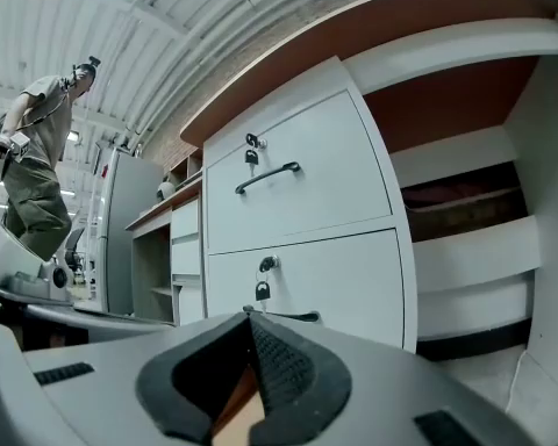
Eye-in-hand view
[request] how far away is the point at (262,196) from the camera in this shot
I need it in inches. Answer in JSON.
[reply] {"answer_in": 10}
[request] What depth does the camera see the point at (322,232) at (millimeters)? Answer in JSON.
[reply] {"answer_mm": 207}
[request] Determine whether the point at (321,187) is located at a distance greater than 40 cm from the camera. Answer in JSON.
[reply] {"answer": false}
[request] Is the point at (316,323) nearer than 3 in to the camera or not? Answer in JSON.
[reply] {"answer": false}
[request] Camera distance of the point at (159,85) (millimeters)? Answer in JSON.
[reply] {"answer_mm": 1651}
